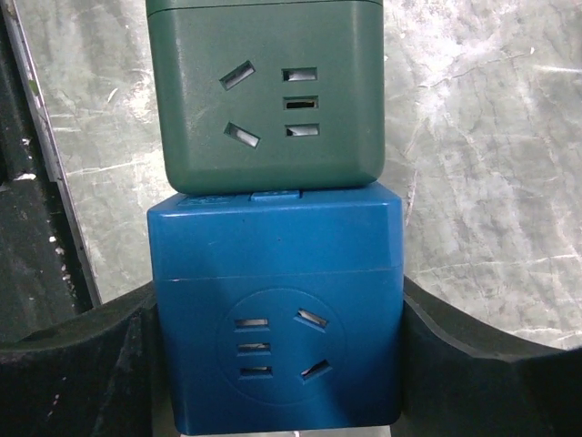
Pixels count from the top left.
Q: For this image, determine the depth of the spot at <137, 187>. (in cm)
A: About 15.4 cm.
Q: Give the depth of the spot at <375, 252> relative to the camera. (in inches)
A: About 3.5 in.
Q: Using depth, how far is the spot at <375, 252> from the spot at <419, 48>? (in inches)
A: About 3.8 in.
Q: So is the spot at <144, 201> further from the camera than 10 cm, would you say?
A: Yes.
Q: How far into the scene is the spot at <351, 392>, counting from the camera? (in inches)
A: About 3.7 in.
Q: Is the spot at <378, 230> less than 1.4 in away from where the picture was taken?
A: No.
